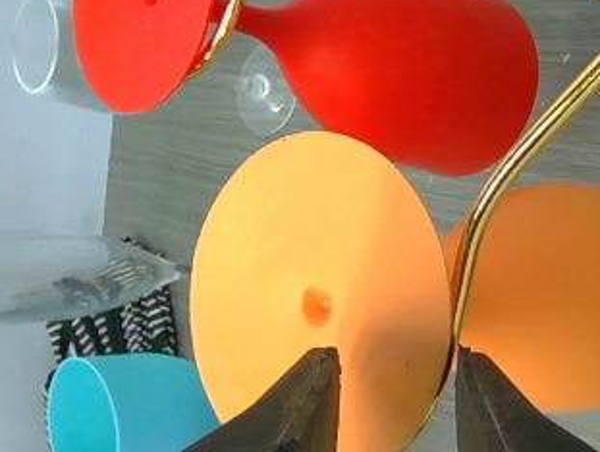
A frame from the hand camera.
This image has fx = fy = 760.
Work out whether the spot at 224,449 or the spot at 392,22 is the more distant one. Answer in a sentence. Looking at the spot at 224,449 and the spot at 392,22, the one further back is the spot at 392,22.
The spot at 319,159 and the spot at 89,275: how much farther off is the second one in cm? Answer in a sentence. The spot at 89,275 is farther from the camera than the spot at 319,159 by 30.9 centimetres.
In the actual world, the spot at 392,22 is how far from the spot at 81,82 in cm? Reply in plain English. Straight-line distance, the spot at 392,22 to the spot at 81,82: 24.8 centimetres.
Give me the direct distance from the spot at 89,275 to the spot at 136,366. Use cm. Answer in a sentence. Going straight from the spot at 89,275 to the spot at 136,366 covers 6.3 centimetres.
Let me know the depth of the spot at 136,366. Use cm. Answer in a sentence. The camera sees the spot at 136,366 at a depth of 46.0 centimetres.
